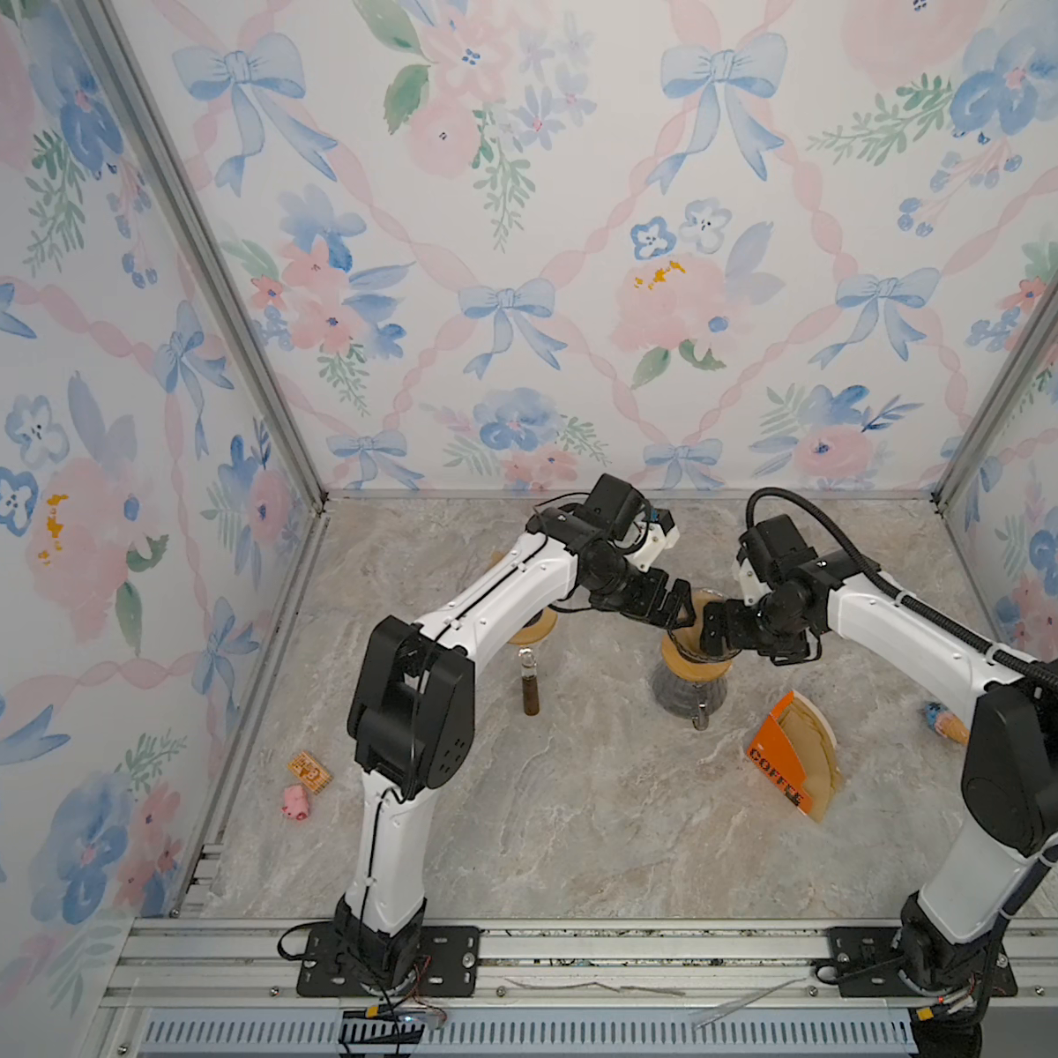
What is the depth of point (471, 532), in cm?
119.4
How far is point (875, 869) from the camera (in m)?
0.83
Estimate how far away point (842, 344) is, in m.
1.05
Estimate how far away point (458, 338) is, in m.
1.04
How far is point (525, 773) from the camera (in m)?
0.91
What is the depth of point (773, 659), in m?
0.79
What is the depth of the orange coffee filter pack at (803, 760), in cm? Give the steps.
Opposite edges: (775, 788), (831, 731)
Real size: about 10.8 cm
Apparent size = sqrt((831 - 775)^2 + (788 - 731)^2) = 80 px
Focal length: about 660 px
Distance from the camera = focal length * real size / apparent size = 660 * 10.8 / 80 = 89.1 cm
